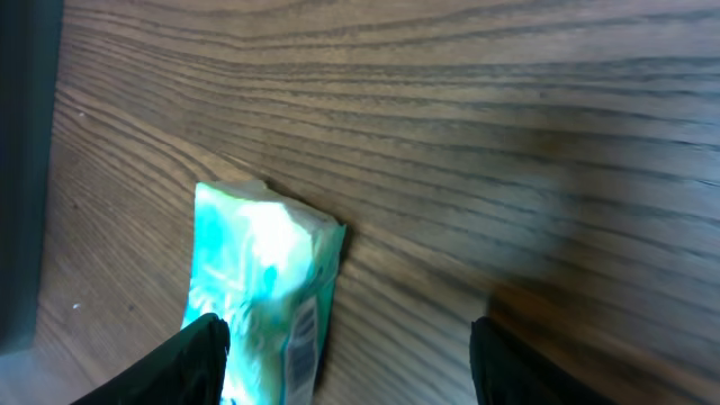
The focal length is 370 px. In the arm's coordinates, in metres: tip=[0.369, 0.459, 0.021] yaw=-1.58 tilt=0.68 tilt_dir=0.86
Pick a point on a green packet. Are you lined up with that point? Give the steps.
Green packet: pixel (268, 241)
Spot straight below the gripper: (397, 309)
Gap right in the picture ~ -0.026 m
Gap up in the picture ~ 0.023 m
Picture right, in the arm's axes = (cos(yaw), sin(yaw)) = (cos(-1.58), sin(-1.58)) = (-0.009, -1.000)
Picture up, in the arm's axes = (-sin(yaw), cos(yaw)) = (1.000, -0.009)
Move = gap right * picture right + gap up * picture up = -0.026 * (-0.009, -1.000) + 0.023 * (1.000, -0.009) = (0.023, 0.026) m
New position = tip + move = (0.369, 0.459) + (0.023, 0.026) = (0.392, 0.485) m
Distance to move = sqrt(0.023**2 + 0.026**2) = 0.035 m
Lined up (within 0.02 m)? 0.035 >= 0.02, so no
